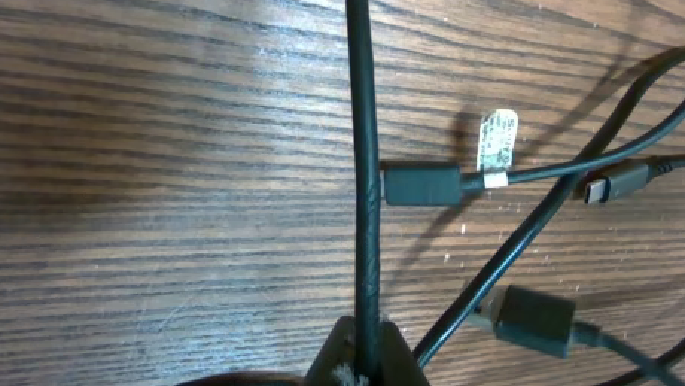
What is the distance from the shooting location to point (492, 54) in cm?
14.6

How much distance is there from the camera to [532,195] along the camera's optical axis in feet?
0.534

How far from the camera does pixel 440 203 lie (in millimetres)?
141

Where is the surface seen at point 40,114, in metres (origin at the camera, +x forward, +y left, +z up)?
(0.113, 0.068, 0.018)

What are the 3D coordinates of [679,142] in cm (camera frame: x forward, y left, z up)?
(18.1, -13.3, 2.0)

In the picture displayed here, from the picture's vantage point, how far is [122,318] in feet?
0.423

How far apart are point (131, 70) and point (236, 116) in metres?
0.026

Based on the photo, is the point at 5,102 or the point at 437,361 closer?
the point at 5,102

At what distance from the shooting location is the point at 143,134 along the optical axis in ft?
0.395

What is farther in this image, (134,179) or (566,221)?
(566,221)

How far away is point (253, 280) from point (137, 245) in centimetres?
3.2

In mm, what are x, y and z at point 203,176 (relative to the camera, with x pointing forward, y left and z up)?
(127, 36, 4)

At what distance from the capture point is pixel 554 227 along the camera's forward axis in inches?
6.66

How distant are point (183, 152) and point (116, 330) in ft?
0.161

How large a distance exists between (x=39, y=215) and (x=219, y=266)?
0.143 feet

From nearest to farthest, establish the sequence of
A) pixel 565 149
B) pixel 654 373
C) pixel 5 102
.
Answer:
pixel 5 102 → pixel 565 149 → pixel 654 373

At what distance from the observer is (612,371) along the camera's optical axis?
0.197m

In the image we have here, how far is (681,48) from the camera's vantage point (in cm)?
17.1

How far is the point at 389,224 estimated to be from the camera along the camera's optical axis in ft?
0.483

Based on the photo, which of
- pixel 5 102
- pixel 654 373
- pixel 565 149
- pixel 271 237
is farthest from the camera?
pixel 654 373

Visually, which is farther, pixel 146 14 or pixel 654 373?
pixel 654 373

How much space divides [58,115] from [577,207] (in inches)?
6.38

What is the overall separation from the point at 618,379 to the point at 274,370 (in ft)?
0.488
